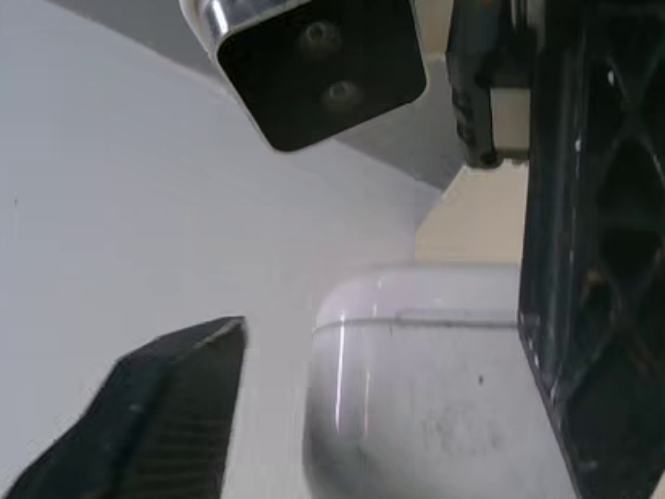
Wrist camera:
Q: Estimate the actual length of the lid. (in cm)
A: 2.8 cm
Q: How far away from the viewer does the lid sit? (in cm)
A: 8.9 cm
